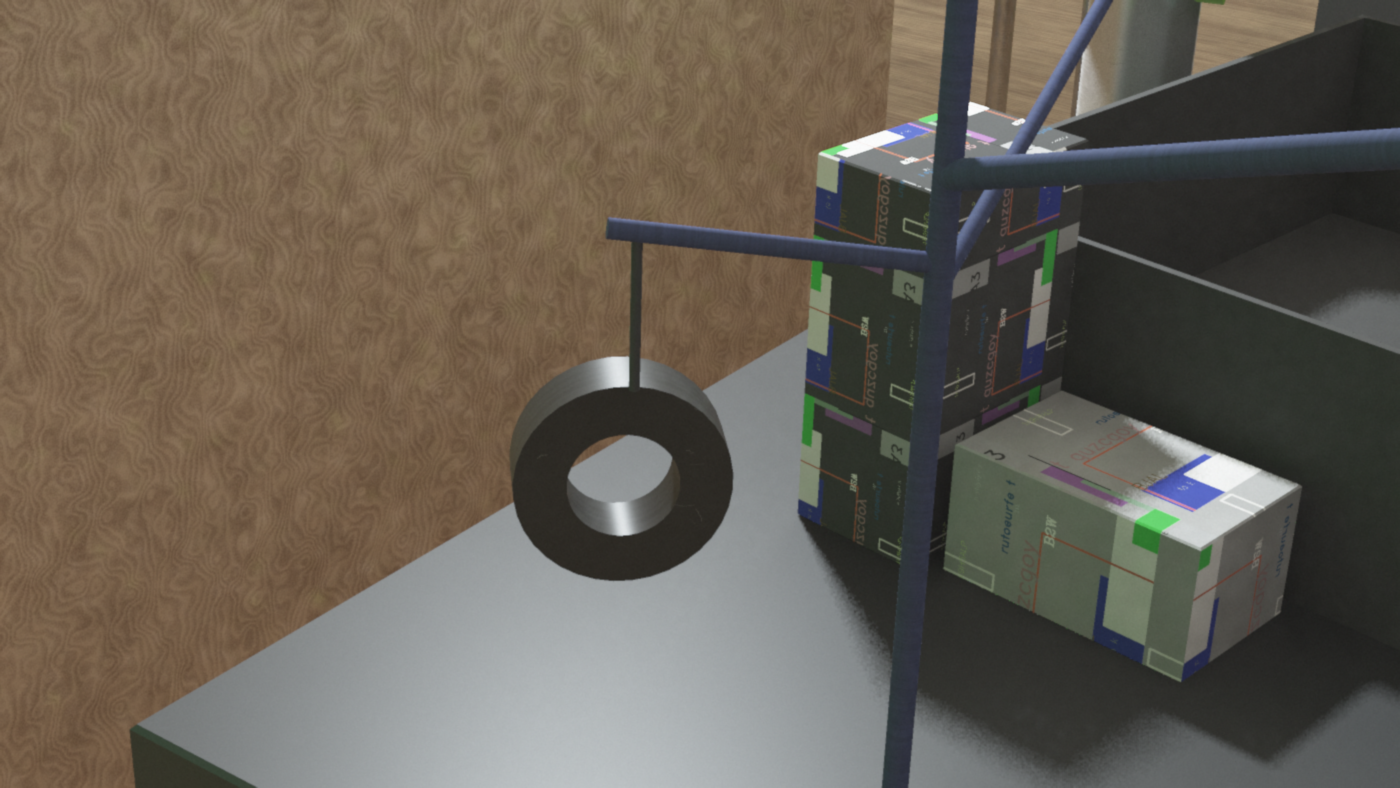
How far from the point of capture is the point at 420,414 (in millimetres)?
1260

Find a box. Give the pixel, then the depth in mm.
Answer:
[884,314], 863 mm

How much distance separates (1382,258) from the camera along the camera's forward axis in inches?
47.65

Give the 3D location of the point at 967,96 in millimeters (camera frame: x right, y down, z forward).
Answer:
(70, -77, 567)

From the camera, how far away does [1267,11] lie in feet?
12.69

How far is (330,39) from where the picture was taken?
1112 millimetres

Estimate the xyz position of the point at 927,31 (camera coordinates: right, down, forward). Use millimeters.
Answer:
(385, -614, 3694)

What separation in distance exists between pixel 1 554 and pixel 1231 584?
1.861 ft

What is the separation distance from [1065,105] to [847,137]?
1.86 meters

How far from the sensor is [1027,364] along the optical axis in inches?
35.85

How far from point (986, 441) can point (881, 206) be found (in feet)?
0.34

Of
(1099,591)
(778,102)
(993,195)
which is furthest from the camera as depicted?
(778,102)

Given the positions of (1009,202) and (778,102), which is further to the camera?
(778,102)

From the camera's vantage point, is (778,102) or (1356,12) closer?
(778,102)

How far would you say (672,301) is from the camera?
4.751 feet

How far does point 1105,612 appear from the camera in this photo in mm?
843

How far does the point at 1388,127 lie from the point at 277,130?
615mm

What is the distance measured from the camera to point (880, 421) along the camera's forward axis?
88.3 centimetres
